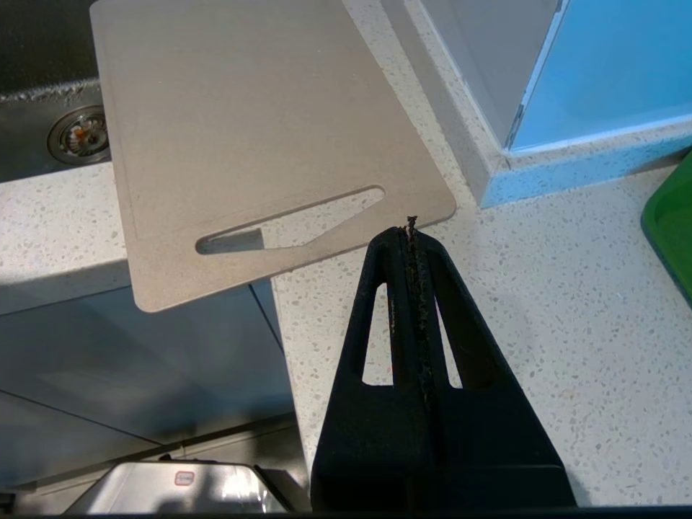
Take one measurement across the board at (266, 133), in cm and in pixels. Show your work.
Actual size ~ 25.5 cm
Edges: (112, 158), (406, 112)
Apparent size = sqrt((406 - 112)**2 + (158 - 112)**2) = 298 px
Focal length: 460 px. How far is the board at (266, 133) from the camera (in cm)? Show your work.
Depth = focal length * actual size / apparent size = 460 * 25.5 / 298 = 39.4 cm
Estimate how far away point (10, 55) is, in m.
0.69
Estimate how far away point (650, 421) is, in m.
0.29
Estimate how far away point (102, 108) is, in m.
0.72
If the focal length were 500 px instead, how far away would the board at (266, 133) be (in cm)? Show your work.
Depth = focal length * actual size / apparent size = 500 * 25.5 / 298 = 42.8 cm
